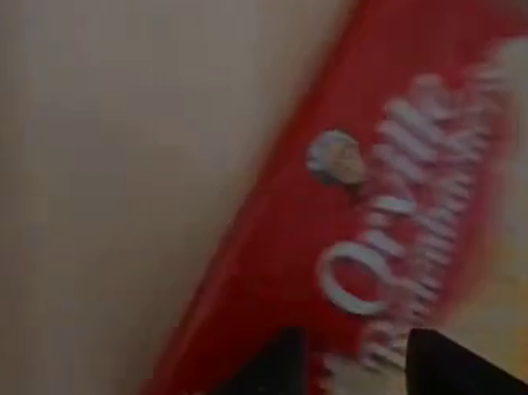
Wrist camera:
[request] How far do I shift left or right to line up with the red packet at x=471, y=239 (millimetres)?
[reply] That's 27 millimetres to the right.
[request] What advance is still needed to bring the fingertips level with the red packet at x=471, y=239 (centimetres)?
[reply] Approx. 2.1 centimetres.
